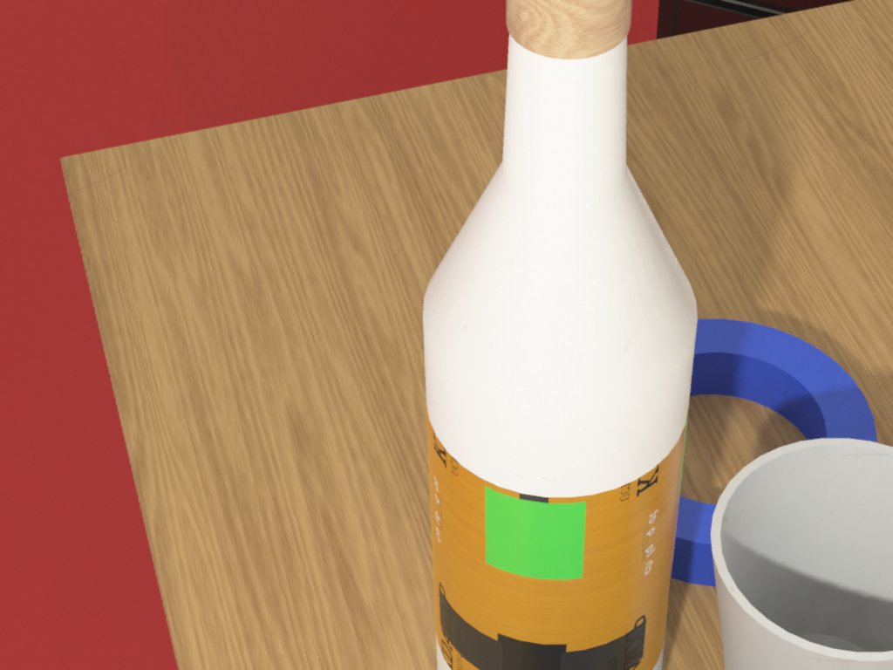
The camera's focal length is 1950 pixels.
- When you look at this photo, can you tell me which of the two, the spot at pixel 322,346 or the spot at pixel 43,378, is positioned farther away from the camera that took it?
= spot at pixel 43,378
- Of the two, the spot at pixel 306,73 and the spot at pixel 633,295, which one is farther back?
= spot at pixel 306,73
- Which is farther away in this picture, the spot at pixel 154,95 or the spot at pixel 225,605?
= spot at pixel 154,95
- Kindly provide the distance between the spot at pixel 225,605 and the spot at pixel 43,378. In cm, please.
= 109.1
